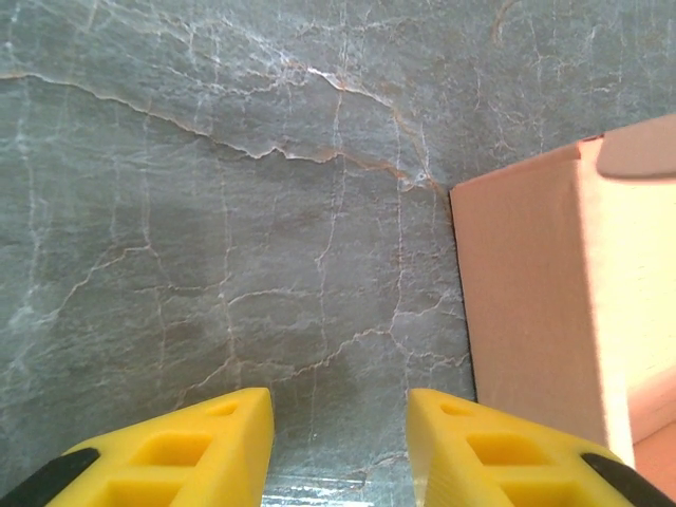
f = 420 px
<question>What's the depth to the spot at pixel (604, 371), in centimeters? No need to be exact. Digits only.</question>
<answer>8</answer>
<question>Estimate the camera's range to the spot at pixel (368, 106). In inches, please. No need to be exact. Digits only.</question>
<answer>4</answer>
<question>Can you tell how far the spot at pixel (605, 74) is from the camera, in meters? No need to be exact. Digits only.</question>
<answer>0.15</answer>
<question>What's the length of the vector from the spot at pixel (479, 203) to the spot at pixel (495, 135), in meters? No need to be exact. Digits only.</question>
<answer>0.03</answer>
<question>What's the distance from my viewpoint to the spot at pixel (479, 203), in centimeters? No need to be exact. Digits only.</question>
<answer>11</answer>
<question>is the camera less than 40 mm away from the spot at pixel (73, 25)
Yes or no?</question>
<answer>No.</answer>
